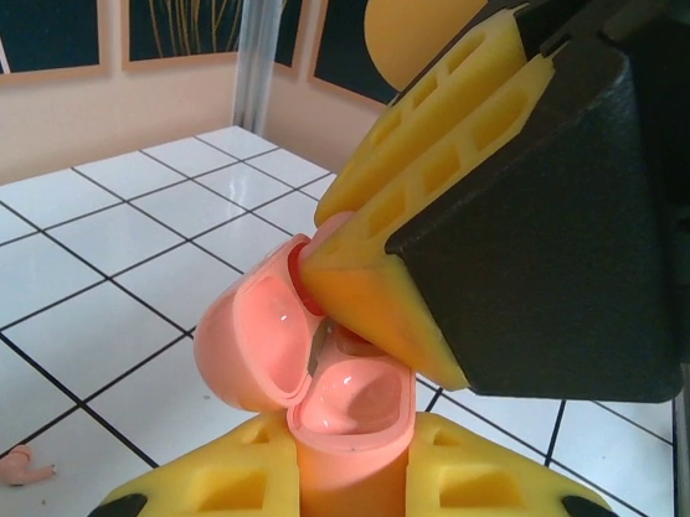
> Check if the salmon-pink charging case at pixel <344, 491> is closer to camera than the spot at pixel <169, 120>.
Yes.
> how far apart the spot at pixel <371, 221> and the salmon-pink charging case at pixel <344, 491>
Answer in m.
0.046 meters.
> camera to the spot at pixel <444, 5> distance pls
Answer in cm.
64.4 centimeters.
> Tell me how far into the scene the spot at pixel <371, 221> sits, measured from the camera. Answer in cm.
9.0 centimeters.
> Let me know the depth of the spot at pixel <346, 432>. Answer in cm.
8.4 centimeters.
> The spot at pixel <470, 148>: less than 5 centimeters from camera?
No.
